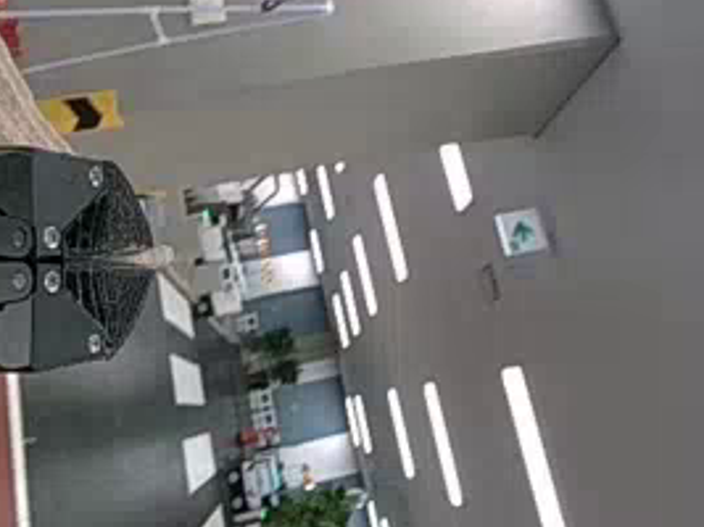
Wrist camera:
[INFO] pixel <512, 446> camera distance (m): 4.2
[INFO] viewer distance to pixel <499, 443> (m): 4.4
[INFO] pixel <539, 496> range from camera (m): 3.8
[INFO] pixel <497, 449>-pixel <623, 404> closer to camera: pixel <623, 404>
